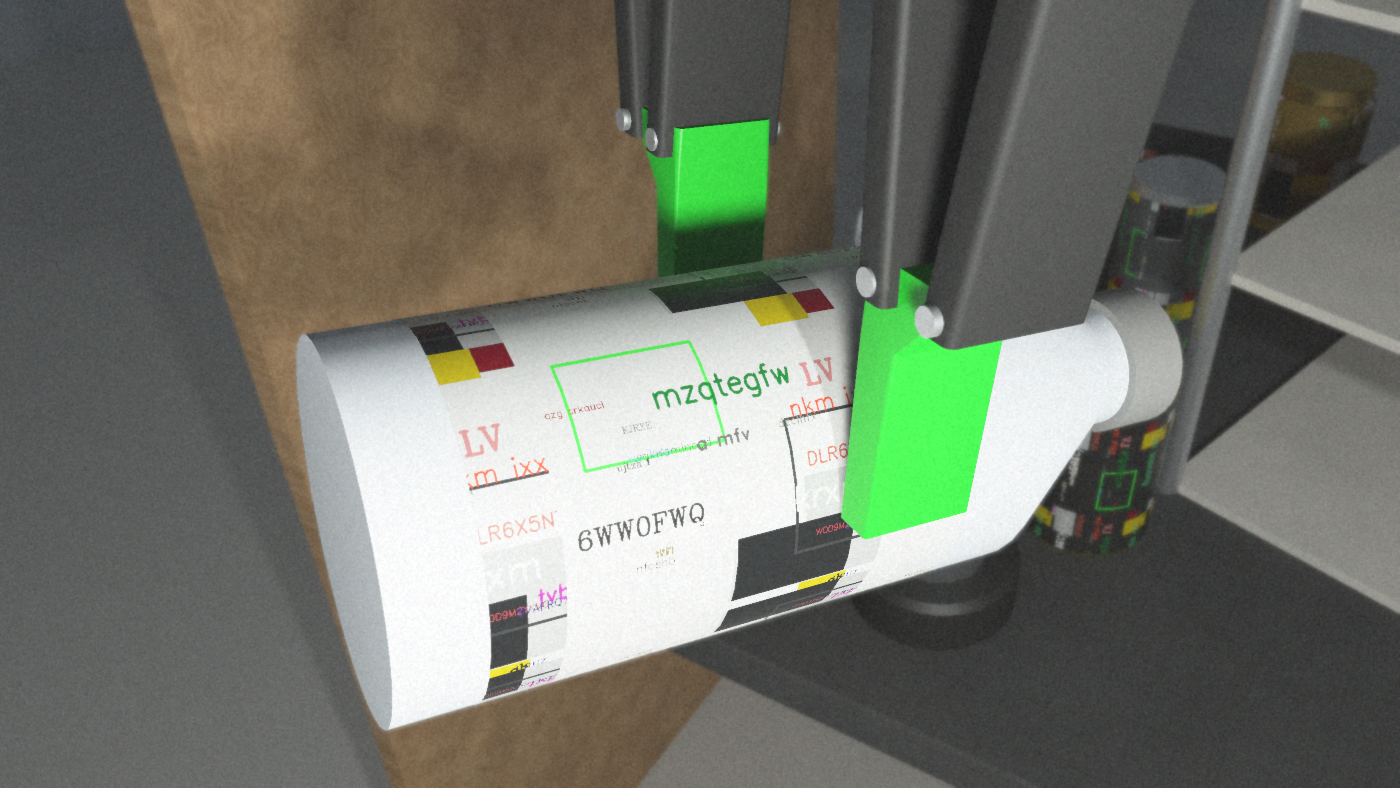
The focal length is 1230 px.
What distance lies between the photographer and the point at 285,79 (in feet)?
2.306

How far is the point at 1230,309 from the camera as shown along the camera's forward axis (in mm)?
889

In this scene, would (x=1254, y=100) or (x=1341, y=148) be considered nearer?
(x=1254, y=100)

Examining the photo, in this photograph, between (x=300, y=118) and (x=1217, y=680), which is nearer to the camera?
(x=1217, y=680)

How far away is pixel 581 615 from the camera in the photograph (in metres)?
0.191

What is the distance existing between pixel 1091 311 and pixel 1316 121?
2.483 ft

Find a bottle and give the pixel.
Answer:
(649,467)

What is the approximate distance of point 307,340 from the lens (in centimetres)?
19.6

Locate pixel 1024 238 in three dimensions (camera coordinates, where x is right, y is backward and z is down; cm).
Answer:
(4.2, -16.0, -2.0)

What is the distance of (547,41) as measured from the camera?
88.8cm

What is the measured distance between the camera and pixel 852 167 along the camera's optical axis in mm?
2611

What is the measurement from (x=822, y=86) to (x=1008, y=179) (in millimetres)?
1172

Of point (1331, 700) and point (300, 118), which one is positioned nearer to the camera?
point (1331, 700)

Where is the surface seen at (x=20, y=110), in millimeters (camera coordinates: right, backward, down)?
(-1698, -3065, -708)

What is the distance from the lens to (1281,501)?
2.363ft

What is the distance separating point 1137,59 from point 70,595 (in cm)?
185.1

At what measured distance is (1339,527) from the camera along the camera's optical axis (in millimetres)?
701

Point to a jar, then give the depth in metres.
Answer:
(1313, 135), 0.903 metres

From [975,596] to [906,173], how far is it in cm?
49.7
